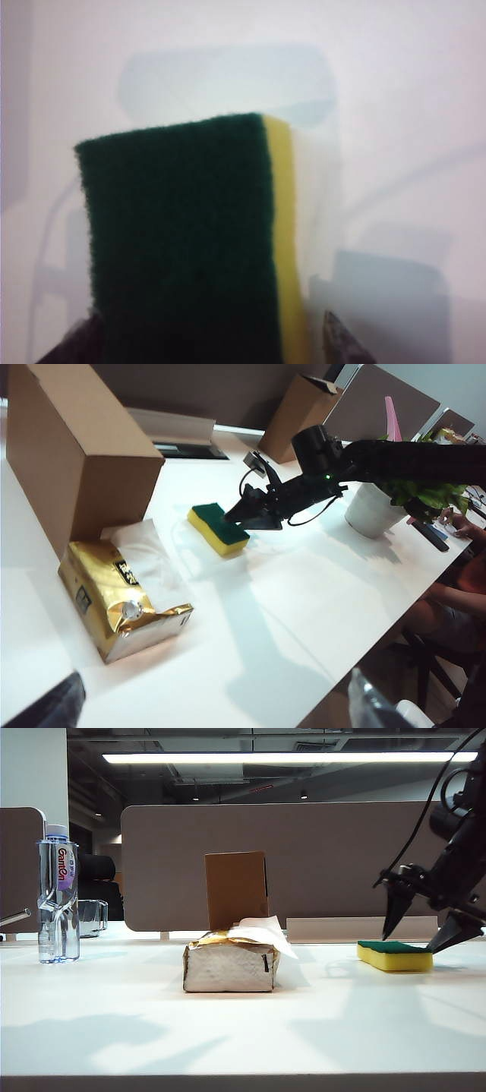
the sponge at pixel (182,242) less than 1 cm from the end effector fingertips nope
